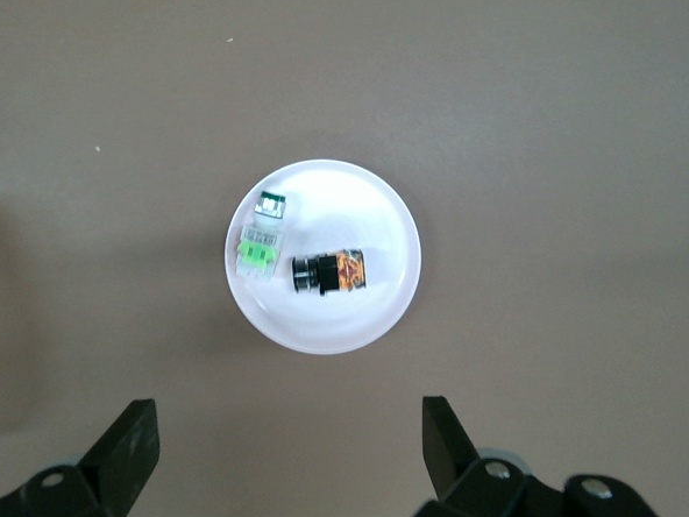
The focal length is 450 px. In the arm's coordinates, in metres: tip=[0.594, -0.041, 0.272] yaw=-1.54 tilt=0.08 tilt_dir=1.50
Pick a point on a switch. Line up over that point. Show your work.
Switch: pixel (329, 273)
Spot straight below the gripper: (326, 276)
Gap right in the picture: about 0.003 m
Gap up in the picture: about 0.003 m
Picture right, in the arm's axes = (cos(yaw), sin(yaw)) = (cos(-1.54), sin(-1.54)) = (0.031, -1.000)
Picture up, in the arm's axes = (-sin(yaw), cos(yaw)) = (1.000, 0.031)
Move = gap right * picture right + gap up * picture up = 0.003 * (0.031, -1.000) + 0.003 * (1.000, 0.031) = (0.003, -0.003) m
Target = tip + move = (0.594, -0.041) + (0.003, -0.003) = (0.597, -0.044) m
Length of the move = sqrt(0.003^2 + (-0.003)^2) = 0.004 m
Lined up to begin with (within 0.02 m)? 0.004 < 0.02, so yes
